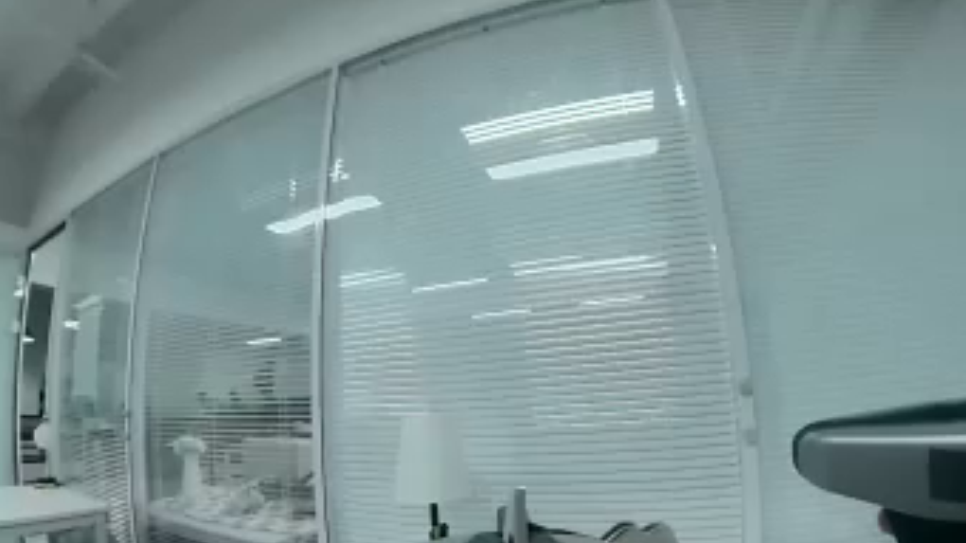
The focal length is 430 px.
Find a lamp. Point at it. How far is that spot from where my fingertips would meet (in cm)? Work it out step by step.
Where the fingertips would meet: at (540, 524), depth ≈ 11.0 cm
Lamp: at (430, 476), depth ≈ 80.1 cm
Ahead = object depth − fingertip depth = 80.1 − 11.0 = 69.1 cm
Right of the fingertips ≈ -16.4 cm
Down from the fingertips ≈ 23.7 cm
Straight-line distance = √(ahead² + right² + down²) = √(69.1² + (-16.4)² + 23.7²) = 74.9 cm
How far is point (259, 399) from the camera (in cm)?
124.9
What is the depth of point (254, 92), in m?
1.488
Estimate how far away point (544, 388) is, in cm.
101.0
